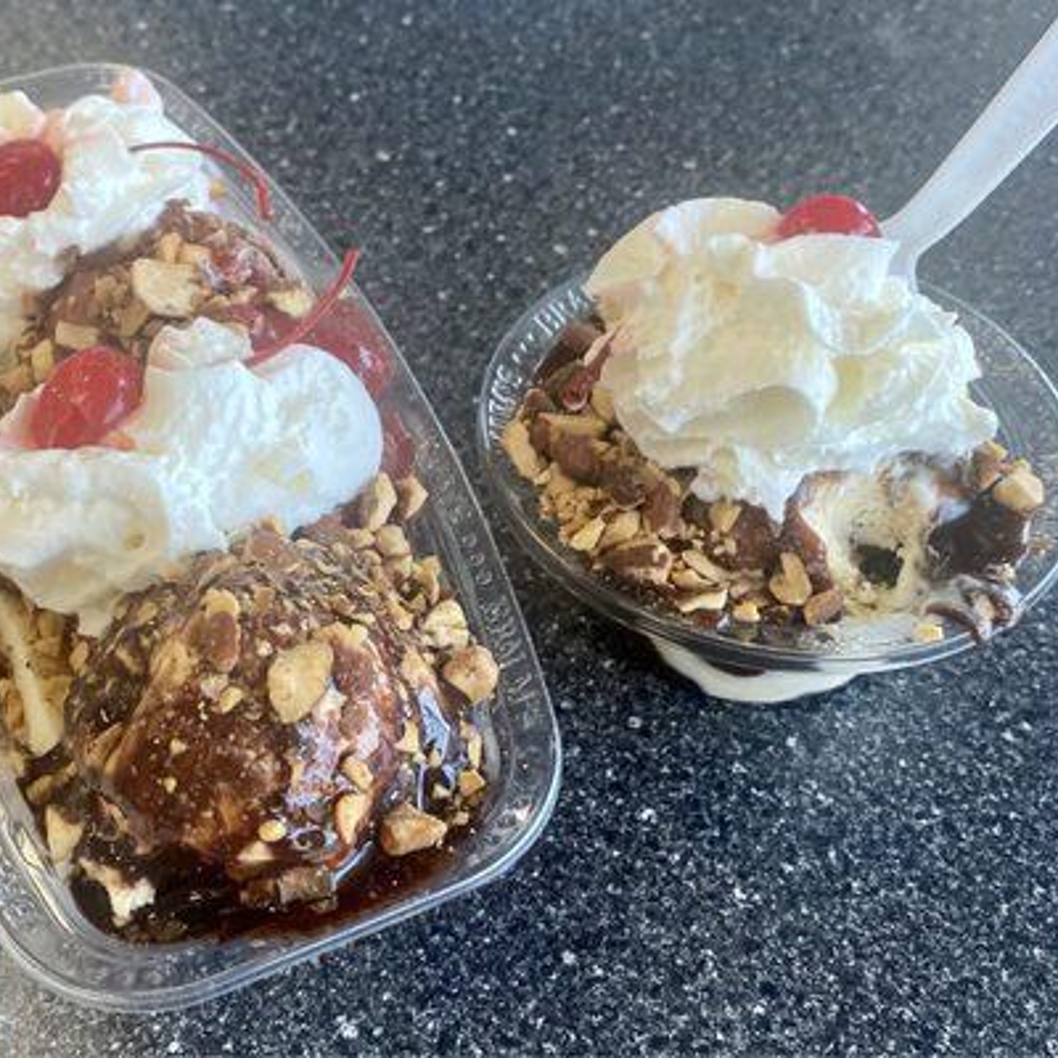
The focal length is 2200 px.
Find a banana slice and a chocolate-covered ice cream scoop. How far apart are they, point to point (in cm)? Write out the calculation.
Banana slice: at (25, 673), depth ≈ 42.8 cm
Chocolate-covered ice cream scoop: at (260, 718), depth ≈ 38.4 cm
Difference across the image ≈ 4.9 cm
Depth difference = 42.8 − 38.4 = 4.4 cm
Straight-line distance = √(difference across the image² + depth difference²) = √(4.9² + 4.4²) = 6.6 cm
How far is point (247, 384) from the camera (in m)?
0.427
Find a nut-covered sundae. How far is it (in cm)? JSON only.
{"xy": [160, 519], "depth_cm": 41.6}
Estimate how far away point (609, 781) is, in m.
0.462
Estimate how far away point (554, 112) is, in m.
0.584
